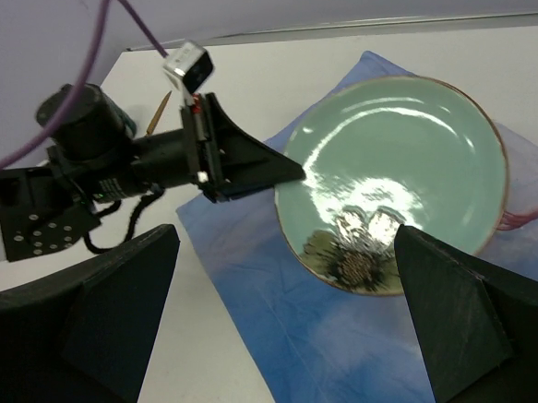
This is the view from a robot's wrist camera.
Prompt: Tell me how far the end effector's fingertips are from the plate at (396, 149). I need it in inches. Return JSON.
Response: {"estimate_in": 8.2}

